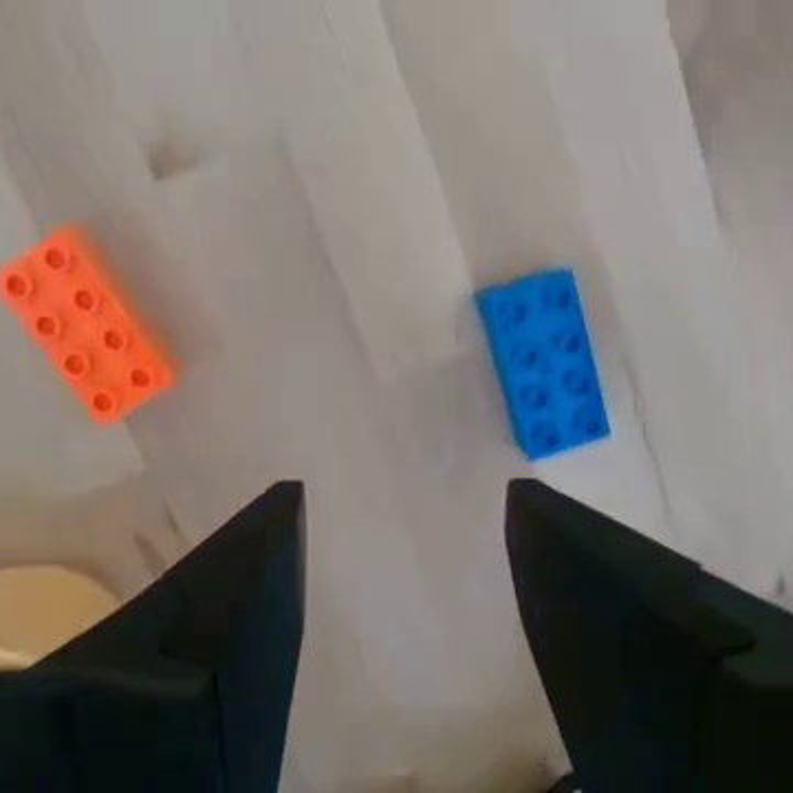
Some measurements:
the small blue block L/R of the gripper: right
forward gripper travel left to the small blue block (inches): 5.9
